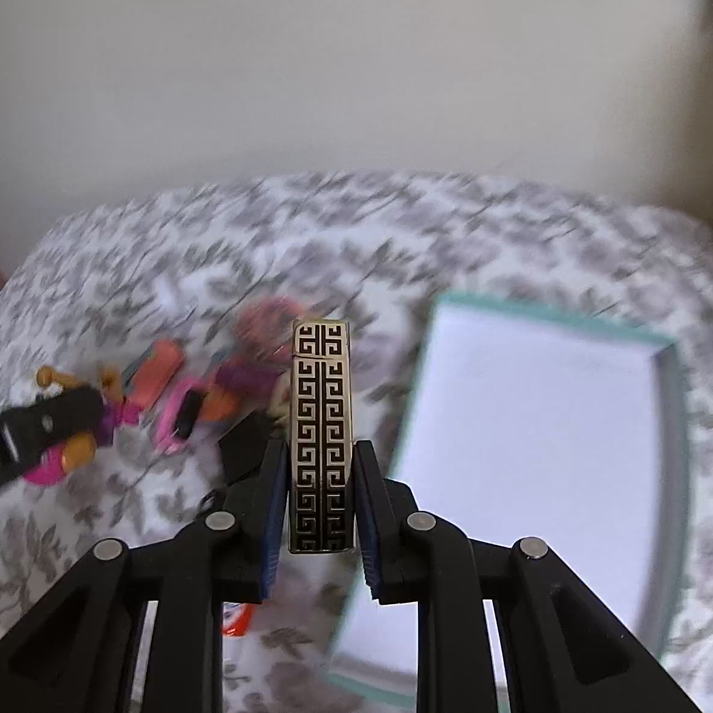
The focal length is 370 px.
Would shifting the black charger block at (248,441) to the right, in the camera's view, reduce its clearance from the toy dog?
no
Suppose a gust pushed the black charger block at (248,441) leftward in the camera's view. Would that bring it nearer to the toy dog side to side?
yes
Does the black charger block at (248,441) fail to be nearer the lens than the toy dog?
yes
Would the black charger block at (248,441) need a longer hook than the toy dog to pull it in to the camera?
yes
